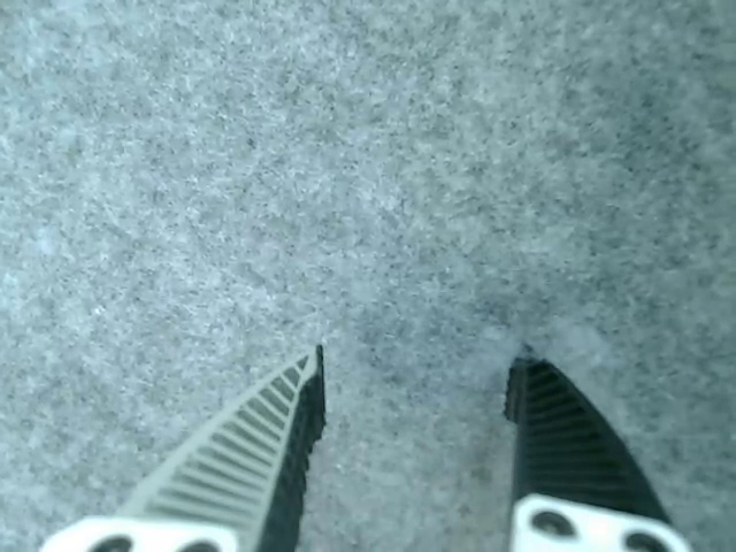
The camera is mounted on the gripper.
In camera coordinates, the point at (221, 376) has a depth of 15 centimetres.
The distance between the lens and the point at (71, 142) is 14 centimetres.
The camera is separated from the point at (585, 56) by 13 centimetres.
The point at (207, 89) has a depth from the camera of 14 centimetres.
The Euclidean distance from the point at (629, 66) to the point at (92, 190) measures 15 centimetres.
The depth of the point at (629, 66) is 13 centimetres.
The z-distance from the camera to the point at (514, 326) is 14 centimetres.
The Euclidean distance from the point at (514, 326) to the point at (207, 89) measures 11 centimetres.
